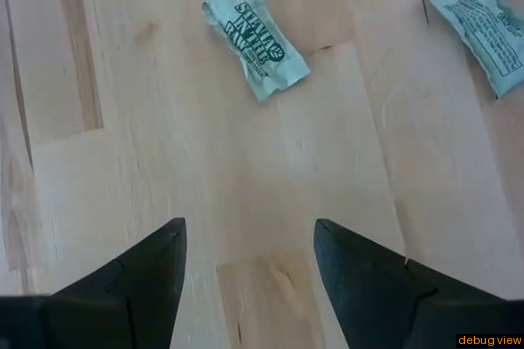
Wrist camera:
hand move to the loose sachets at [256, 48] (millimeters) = right by 5, up by 62, forward by 63
